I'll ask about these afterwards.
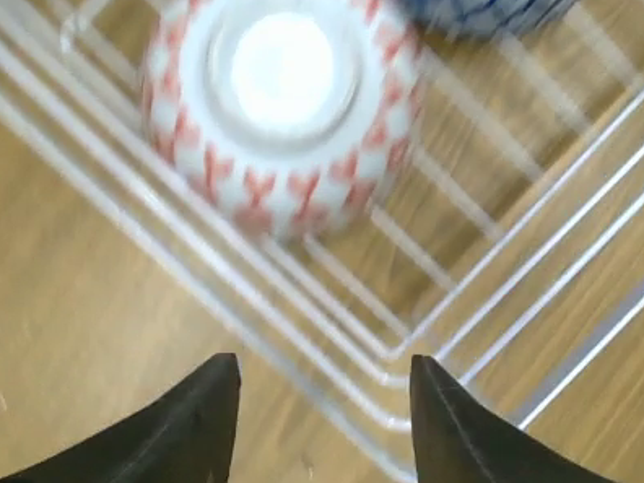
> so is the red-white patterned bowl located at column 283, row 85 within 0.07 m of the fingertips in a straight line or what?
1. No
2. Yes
1.
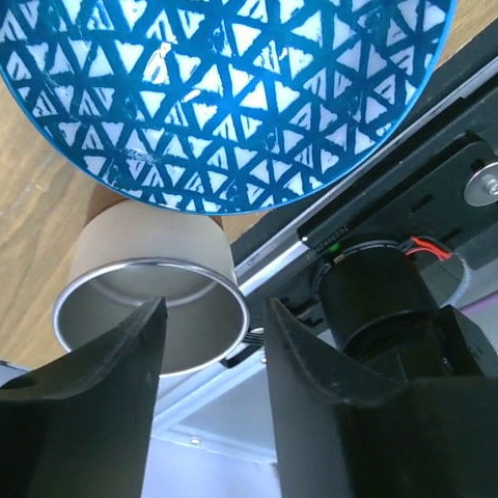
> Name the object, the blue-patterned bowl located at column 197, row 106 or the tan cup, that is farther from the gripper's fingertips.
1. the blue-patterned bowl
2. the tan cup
1.
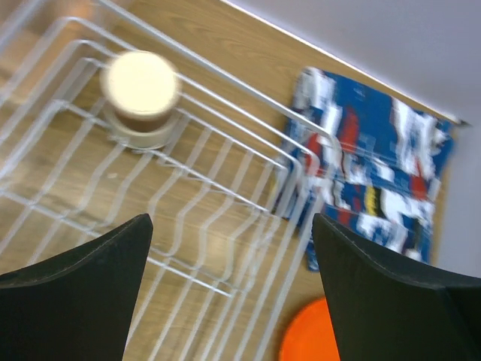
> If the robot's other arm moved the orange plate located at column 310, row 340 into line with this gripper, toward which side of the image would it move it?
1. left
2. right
1.
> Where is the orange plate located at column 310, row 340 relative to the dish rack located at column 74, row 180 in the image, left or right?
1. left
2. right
2.
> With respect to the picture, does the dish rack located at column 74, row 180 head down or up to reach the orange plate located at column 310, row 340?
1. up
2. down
2.
